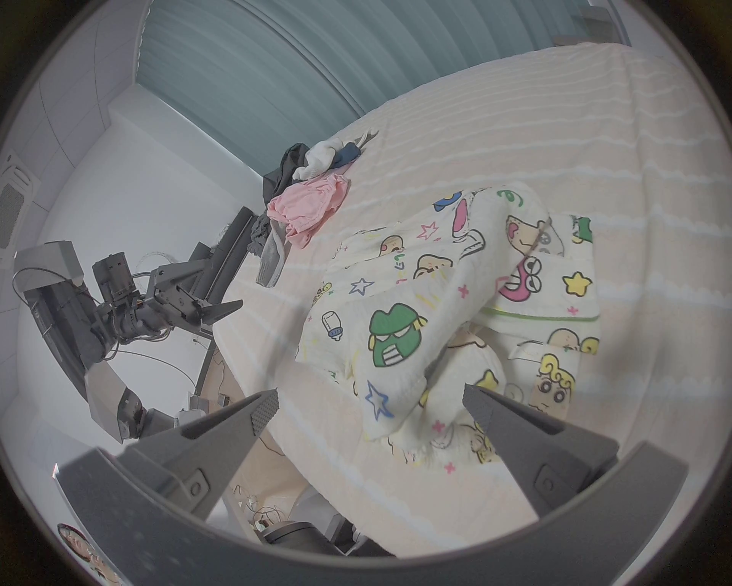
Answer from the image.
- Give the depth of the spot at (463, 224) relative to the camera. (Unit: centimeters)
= 15.7
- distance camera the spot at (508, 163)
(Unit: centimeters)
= 20.7
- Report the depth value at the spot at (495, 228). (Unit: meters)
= 0.122
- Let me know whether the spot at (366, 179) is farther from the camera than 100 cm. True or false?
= False
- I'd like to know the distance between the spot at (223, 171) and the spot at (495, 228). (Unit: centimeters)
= 277.9
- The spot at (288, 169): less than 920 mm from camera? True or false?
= True
